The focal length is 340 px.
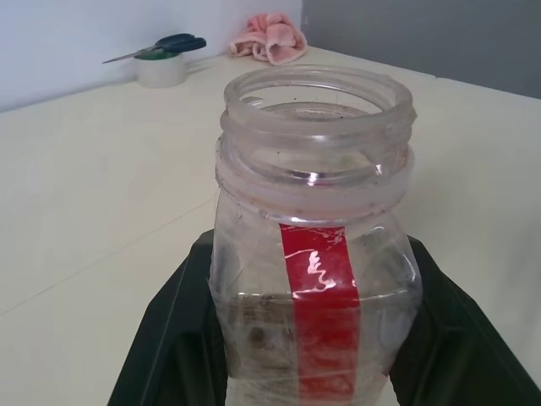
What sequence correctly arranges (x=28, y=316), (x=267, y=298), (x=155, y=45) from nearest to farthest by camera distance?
1. (x=267, y=298)
2. (x=28, y=316)
3. (x=155, y=45)

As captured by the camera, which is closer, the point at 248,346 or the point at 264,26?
the point at 248,346

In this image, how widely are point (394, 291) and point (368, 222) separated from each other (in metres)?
0.014

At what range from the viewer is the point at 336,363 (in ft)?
0.210

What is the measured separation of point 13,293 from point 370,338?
0.271 metres

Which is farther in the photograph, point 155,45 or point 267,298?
point 155,45

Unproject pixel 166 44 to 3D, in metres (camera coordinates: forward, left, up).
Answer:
(0.556, 0.175, 0.269)

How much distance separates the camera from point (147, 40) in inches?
22.26

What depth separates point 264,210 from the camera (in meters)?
0.065

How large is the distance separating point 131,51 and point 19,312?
47.4 centimetres

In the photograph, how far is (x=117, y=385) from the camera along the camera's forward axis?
5.4 cm

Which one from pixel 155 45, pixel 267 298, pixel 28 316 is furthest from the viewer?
pixel 155 45

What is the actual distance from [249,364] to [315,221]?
0.104 ft

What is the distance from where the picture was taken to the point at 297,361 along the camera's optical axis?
0.211ft

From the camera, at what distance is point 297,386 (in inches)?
2.68

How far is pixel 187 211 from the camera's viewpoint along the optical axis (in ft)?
1.005

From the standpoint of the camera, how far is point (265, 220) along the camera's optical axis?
65mm

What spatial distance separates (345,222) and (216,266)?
0.088ft

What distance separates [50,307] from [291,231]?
0.774ft

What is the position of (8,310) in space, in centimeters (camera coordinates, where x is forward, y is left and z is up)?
(22.6, 18.0, -7.3)

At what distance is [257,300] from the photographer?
59 millimetres

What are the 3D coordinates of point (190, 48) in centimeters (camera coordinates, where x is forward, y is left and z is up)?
(56.1, 13.5, 26.4)
